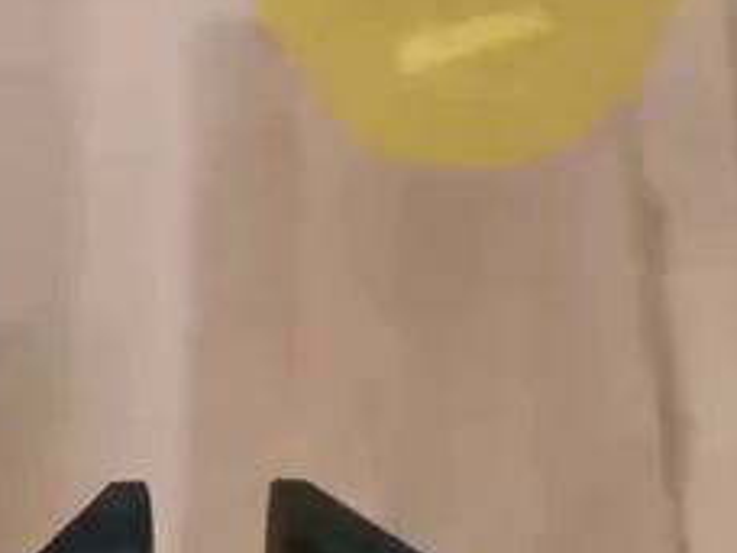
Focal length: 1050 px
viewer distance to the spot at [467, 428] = 43.6 cm
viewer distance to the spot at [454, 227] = 46.8 cm
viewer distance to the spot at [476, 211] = 47.2 cm
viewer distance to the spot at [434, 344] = 44.7 cm
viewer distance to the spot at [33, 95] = 46.4 cm
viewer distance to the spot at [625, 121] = 49.7 cm
